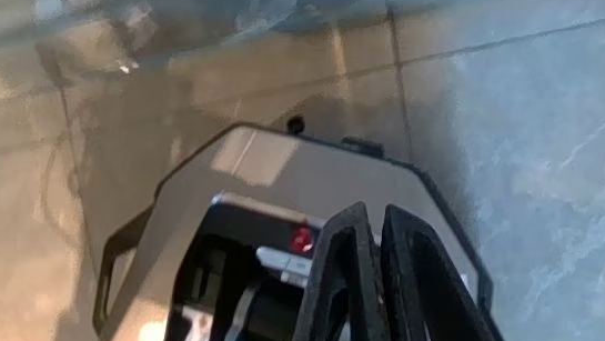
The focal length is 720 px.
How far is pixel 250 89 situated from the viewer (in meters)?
1.226

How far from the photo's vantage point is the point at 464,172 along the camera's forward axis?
1113 mm

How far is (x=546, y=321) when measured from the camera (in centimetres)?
108.6

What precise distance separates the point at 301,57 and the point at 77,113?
0.437 metres

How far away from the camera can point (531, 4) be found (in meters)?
1.079

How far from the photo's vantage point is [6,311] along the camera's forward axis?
56.03 inches

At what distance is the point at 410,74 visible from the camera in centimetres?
113.8

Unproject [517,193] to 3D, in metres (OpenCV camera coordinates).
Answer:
(0.322, 0.037, 1.088)

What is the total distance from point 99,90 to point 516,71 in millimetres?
716

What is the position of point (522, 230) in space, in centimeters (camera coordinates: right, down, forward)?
(33.1, 9.2, 108.9)

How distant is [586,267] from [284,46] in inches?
22.77

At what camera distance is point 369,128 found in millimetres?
1161

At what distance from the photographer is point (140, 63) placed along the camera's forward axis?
1.294 metres

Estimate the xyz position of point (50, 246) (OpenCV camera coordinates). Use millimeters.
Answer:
(-474, 145, 1368)

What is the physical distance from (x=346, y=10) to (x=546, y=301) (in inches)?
20.53

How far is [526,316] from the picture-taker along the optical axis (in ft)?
3.596

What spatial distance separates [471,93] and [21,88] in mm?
808
